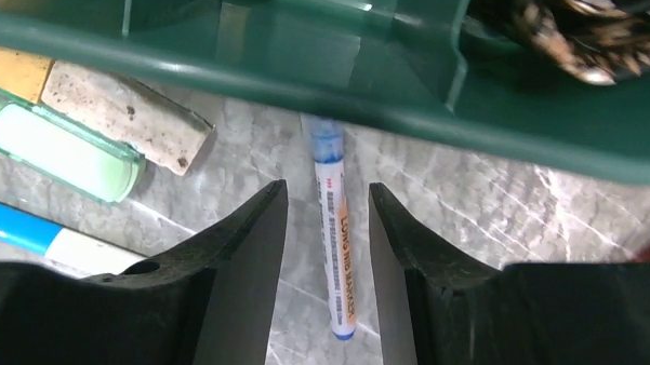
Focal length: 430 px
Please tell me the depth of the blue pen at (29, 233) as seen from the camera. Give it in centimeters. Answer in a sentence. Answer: It's roughly 16.7cm from the lens.
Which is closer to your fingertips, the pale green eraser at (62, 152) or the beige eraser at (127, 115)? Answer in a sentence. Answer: The beige eraser sits closer.
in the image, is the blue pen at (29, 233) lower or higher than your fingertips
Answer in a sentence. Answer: The blue pen at (29, 233) is lower in the image.
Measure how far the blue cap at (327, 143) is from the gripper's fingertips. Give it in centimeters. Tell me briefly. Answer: My estimate: 1.9cm.
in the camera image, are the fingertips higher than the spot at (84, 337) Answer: Yes.
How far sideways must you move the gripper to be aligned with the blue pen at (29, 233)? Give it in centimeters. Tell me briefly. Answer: Something like 11.8cm to the left.
